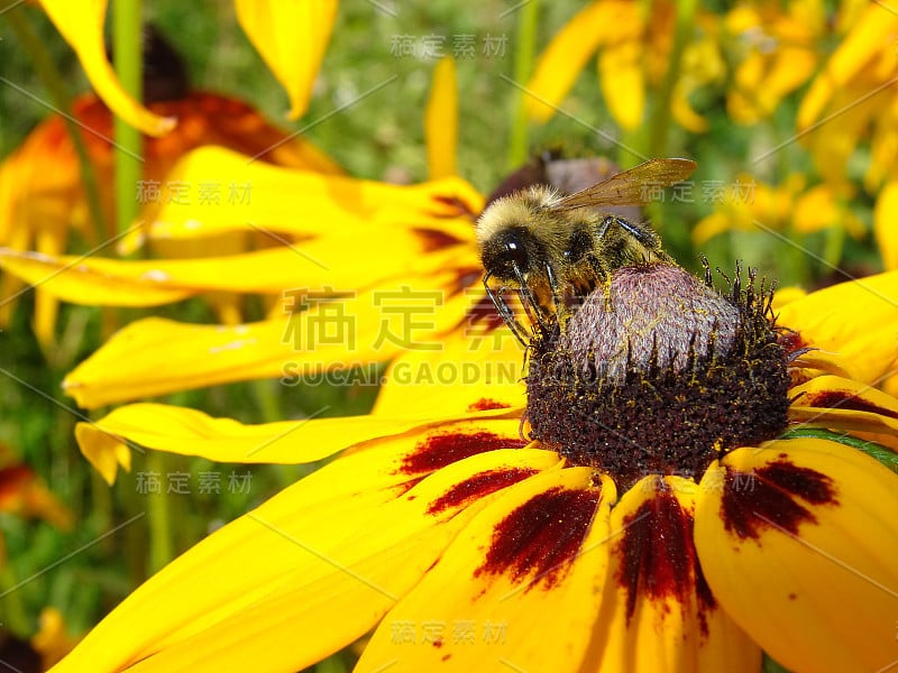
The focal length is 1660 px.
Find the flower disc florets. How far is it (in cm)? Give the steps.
Location: (659, 375)
Edges: (529, 399), (782, 350)
Apparent size = sqrt((782 - 529)^2 + (399 - 350)^2) = 258 px
Real size: about 1.5 cm
Distance from the camera = focal length * real size / apparent size = 1660 * 1.5 / 258 = 9.7 cm
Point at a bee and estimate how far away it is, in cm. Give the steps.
Location: (567, 240)
Edges: (486, 287), (695, 166)
Apparent size = sqrt((695 - 486)^2 + (287 - 166)^2) = 241 px
Real size: about 1.6 cm
Distance from the camera = focal length * real size / apparent size = 1660 * 1.6 / 241 = 11.0 cm
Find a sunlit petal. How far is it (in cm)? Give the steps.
Location: (317, 201)
Edges: (148, 204), (482, 204)
Apparent size = 482 - 148 = 334 px
Real size: about 2.8 cm
Distance from the camera = focal length * real size / apparent size = 1660 * 2.8 / 334 = 13.9 cm
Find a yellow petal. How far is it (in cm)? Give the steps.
Location: (230, 436)
Edges: (75, 436), (516, 430)
Apparent size = sqrt((516 - 75)^2 + (436 - 430)^2) = 441 px
Real size: about 2.9 cm
Distance from the camera = focal length * real size / apparent size = 1660 * 2.9 / 441 = 10.9 cm
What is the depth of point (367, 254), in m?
0.14
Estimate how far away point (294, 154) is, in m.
0.17
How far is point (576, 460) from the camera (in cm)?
10.1
